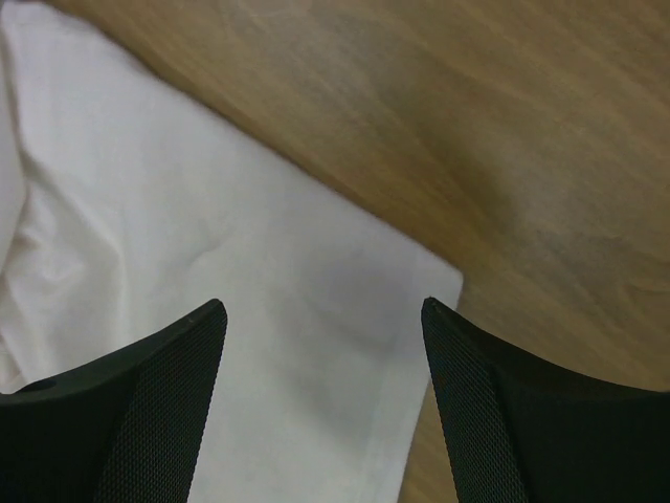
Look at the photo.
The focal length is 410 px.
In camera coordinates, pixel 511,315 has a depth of 18.1 cm.
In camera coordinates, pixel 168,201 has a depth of 20.4 cm.
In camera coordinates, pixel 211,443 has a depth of 23.7 cm.
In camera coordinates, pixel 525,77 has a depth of 15.6 cm.
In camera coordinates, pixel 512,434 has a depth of 7.3 cm.
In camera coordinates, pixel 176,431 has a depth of 10.5 cm.
